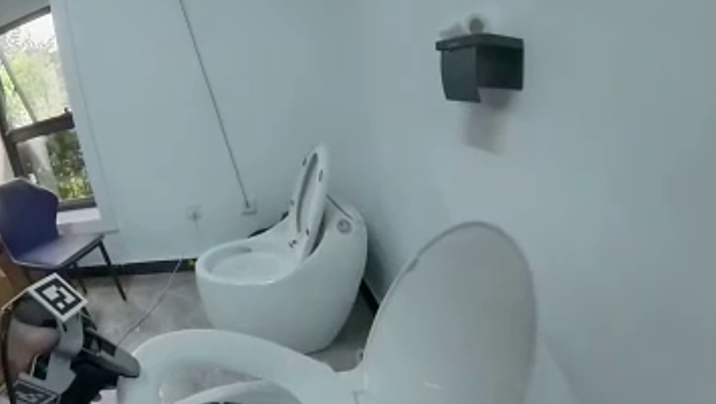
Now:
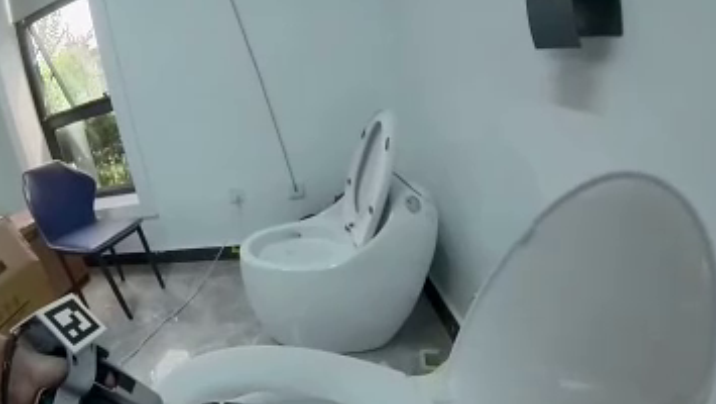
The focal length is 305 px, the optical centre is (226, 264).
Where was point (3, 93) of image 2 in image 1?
out of view
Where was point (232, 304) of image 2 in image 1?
[191, 313]
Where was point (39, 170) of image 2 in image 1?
[4, 188]
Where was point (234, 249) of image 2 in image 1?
[191, 262]
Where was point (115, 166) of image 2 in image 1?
[75, 179]
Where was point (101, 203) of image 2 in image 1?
[63, 217]
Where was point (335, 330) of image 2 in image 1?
[282, 336]
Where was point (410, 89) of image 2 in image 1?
[351, 116]
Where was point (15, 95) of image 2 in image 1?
out of view
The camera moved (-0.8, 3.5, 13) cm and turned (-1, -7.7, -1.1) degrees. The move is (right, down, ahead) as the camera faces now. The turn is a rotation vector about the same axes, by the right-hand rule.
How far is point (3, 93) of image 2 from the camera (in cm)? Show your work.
Same point in image 1: out of view, so can't triangulate
Depth ≈ 171.2 cm
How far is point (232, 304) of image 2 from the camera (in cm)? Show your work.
Same point in image 1: (191, 313)
Lens distortion: small
Without the rotation = (191, 313) rotated by (1, 7.7, 1.1) degrees = (231, 307)
Disparity in y = 307 - 304 = 3 px, too small to triangulate
Depth ≈ 152.3 cm
